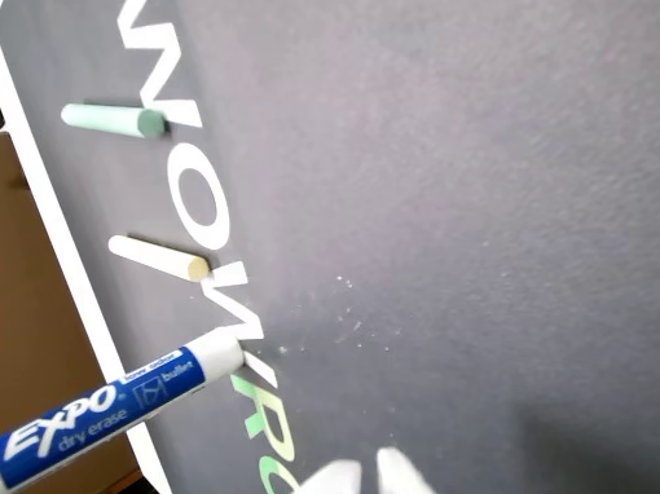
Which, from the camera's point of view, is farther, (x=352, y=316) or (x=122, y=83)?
(x=122, y=83)

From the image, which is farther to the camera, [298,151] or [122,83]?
[122,83]

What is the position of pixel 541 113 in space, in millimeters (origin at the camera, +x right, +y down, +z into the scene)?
(33, -21, 70)

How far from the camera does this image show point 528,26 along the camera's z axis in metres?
0.07

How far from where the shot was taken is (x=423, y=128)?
0.283ft

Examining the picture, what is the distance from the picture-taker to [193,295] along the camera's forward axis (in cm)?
19.7

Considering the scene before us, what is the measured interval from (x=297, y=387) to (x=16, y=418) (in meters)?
0.45

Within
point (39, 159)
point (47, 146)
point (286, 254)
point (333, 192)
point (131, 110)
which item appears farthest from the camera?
point (39, 159)

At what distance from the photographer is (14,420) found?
464 mm

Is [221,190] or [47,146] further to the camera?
[47,146]

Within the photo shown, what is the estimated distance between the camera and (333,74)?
0.10 meters

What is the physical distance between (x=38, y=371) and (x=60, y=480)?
13.2 centimetres

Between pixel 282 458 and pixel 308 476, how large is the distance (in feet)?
0.05

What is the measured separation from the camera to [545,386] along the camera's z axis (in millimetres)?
84

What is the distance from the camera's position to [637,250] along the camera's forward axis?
66 millimetres

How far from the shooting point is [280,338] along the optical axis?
15.3cm

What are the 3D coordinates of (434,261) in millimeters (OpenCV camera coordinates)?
(22, 3, 94)

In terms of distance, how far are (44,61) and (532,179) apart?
0.25m

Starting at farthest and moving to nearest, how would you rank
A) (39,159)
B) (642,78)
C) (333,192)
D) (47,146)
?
(39,159) > (47,146) > (333,192) > (642,78)

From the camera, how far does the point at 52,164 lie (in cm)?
28.8

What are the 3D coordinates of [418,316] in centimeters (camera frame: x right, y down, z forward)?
(2.1, 1.6, 10.3)

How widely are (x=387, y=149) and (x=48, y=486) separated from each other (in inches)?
22.96

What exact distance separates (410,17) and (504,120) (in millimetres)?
26
